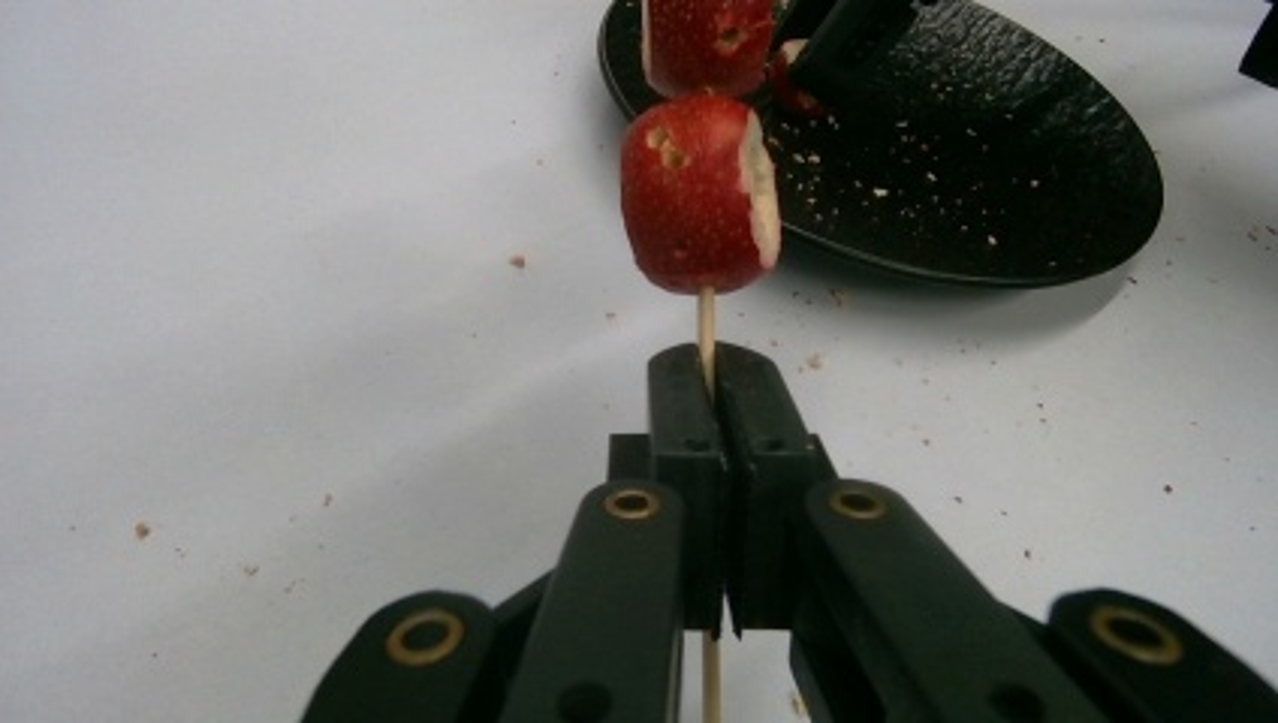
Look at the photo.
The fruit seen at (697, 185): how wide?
0.022 metres
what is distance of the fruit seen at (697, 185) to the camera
0.088 metres
